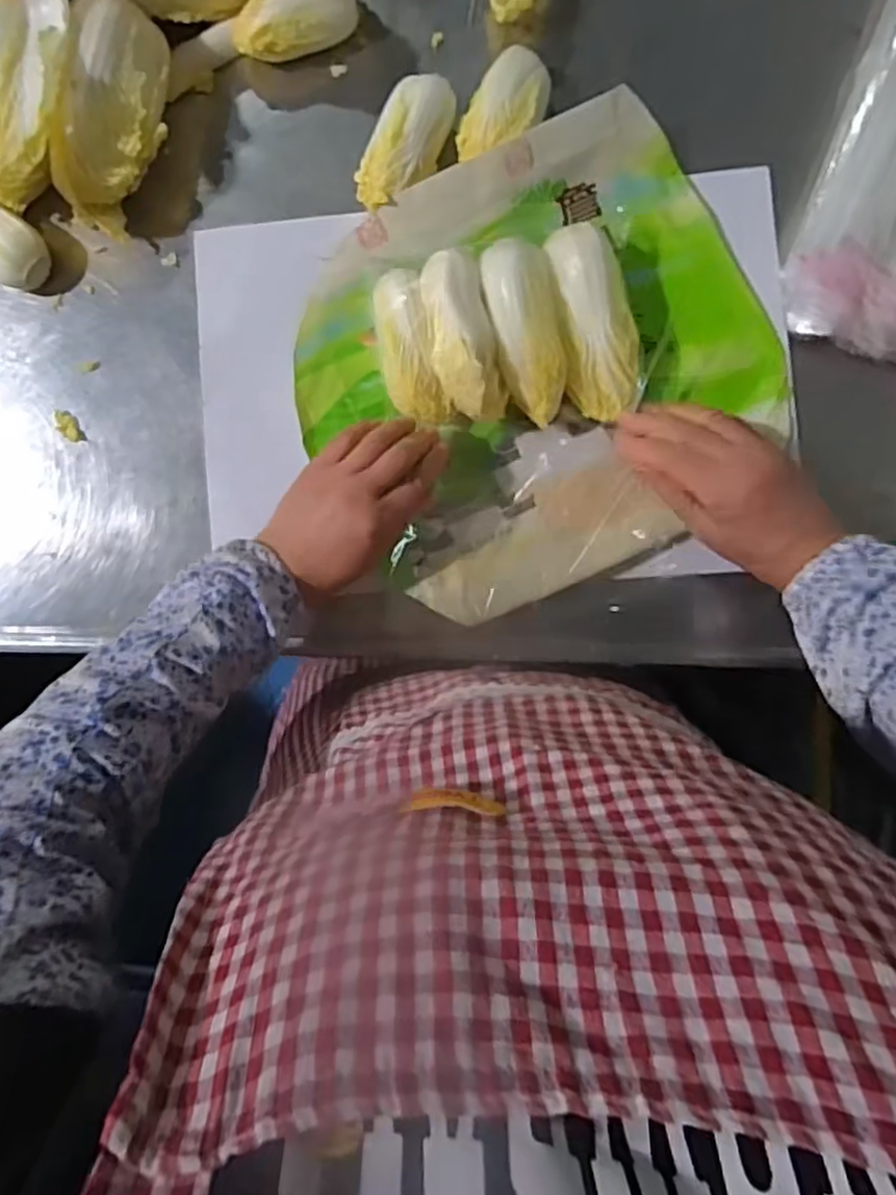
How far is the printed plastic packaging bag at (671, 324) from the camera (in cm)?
48.7
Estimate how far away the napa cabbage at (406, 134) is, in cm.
51.0
